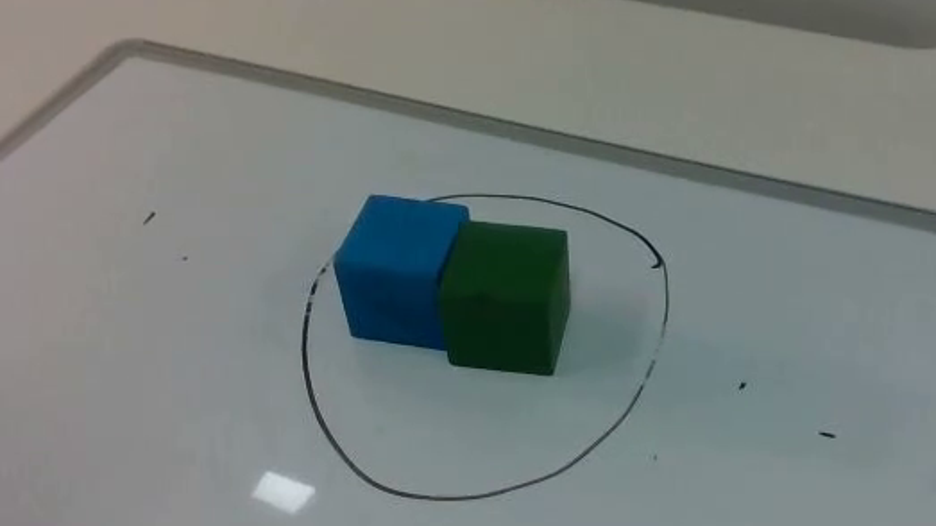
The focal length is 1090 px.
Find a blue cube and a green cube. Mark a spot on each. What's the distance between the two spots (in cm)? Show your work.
Blue cube: pixel (391, 258), depth ~ 48.7 cm
Green cube: pixel (503, 294), depth ~ 47.0 cm
Difference in the image plane ~ 5.4 cm
Depth difference = 48.7 - 47.0 = 1.7 cm
Distance = sqrt(difference in the image plane**2 + depth difference**2) = sqrt(5.4**2 + 1.7**2) = 5.7 cm
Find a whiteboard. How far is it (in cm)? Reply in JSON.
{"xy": [784, 419], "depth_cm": 48.7}
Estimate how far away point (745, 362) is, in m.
0.511
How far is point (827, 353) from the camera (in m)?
0.515
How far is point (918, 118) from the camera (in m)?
0.645
